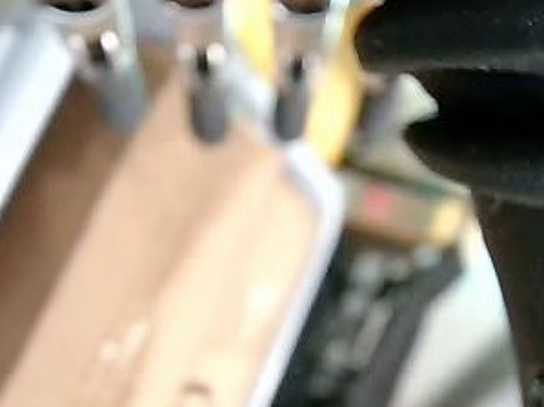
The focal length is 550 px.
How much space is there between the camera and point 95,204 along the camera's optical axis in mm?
254

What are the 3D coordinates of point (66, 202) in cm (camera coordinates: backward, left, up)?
(-25.6, 9.9, 0.0)

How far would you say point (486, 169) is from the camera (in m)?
0.069

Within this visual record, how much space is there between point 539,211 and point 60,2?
0.304ft

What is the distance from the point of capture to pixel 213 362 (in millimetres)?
400

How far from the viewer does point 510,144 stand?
67 mm

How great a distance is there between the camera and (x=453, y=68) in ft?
0.230

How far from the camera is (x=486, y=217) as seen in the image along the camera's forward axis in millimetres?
84

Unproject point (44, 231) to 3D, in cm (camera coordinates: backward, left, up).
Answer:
(-25.3, 10.8, -1.4)

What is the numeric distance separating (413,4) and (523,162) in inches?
0.85

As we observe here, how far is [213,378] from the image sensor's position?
412 millimetres

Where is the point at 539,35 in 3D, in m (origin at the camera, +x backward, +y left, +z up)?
(-0.055, -0.025, 0.015)

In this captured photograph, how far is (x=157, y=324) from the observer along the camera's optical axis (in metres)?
0.312

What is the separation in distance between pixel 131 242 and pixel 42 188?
0.051 metres

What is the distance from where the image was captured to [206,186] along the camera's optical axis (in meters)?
0.322
